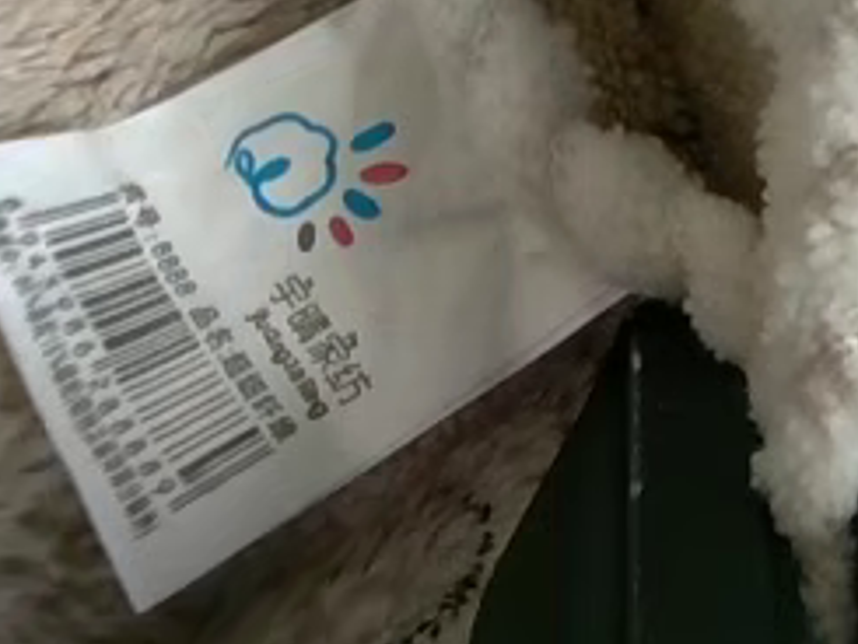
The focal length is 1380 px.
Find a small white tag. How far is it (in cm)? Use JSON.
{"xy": [260, 281], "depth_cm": 10.2}
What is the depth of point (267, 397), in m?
0.10
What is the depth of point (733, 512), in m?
0.07
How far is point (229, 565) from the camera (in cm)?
9.7
